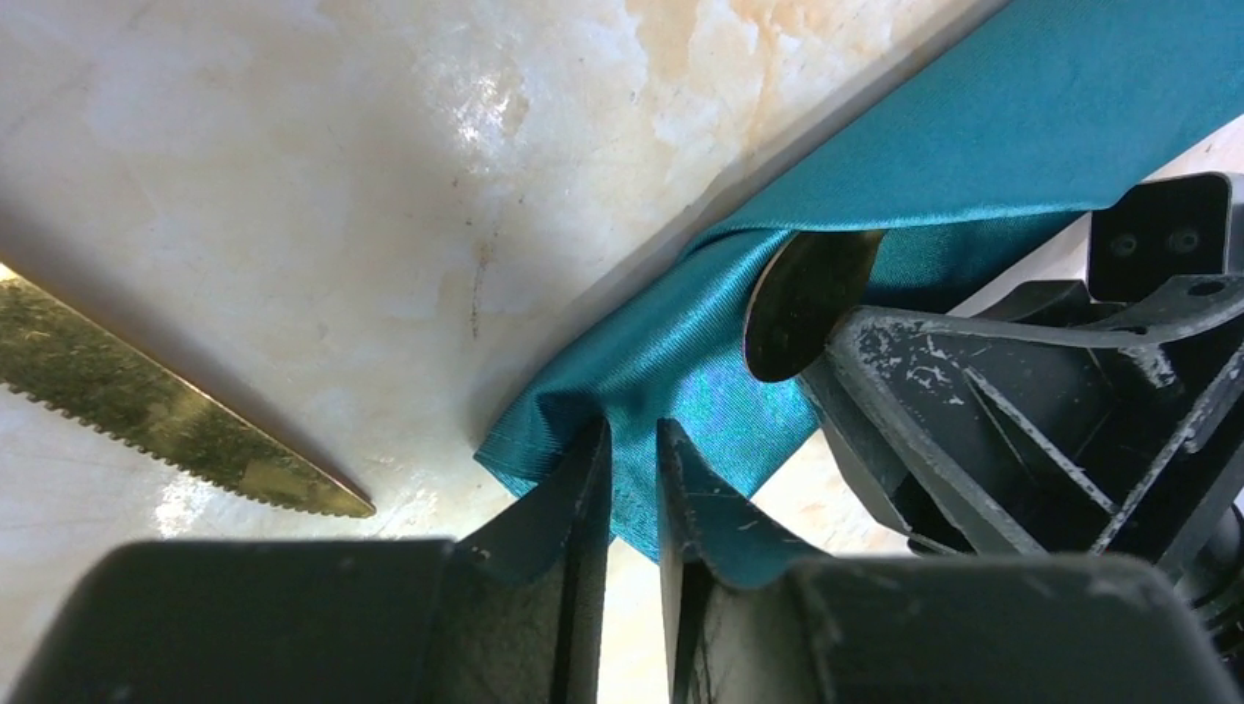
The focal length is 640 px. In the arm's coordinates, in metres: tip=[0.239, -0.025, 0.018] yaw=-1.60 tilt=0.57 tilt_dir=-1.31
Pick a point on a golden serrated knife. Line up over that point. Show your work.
Golden serrated knife: pixel (79, 373)
Spot straight below the gripper: (632, 434)
Error right in the picture ≈ -0.084 m
Error up in the picture ≈ 0.054 m
Picture right, in the arm's axes = (cos(yaw), sin(yaw)) = (cos(-1.60), sin(-1.60)) = (-0.029, -1.000)
Picture up, in the arm's axes = (-sin(yaw), cos(yaw)) = (1.000, -0.029)
Move = error right × picture right + error up × picture up = -0.084 × (-0.029, -1.000) + 0.054 × (1.000, -0.029) = (0.056, 0.082) m
Goal = tip + move = (0.239, -0.025) + (0.056, 0.082) = (0.295, 0.057) m
Distance to move = √(0.056² + 0.082²) = 0.099 m
Lined up before moving (within 0.02 m)? 0.099 ≥ 0.02, so no
